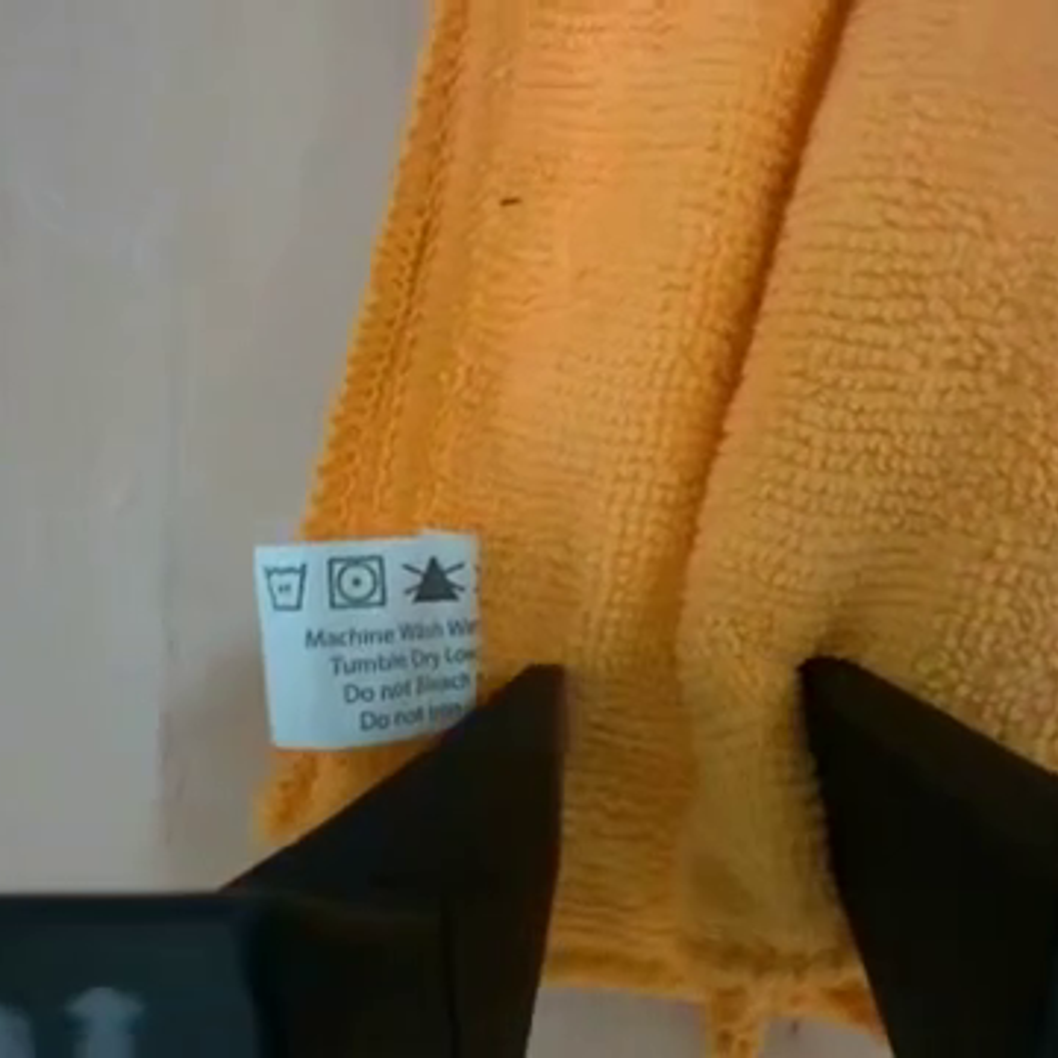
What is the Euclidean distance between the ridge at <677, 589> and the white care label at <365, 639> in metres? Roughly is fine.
About 0.04 metres
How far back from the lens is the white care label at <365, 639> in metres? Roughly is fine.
About 0.11 metres
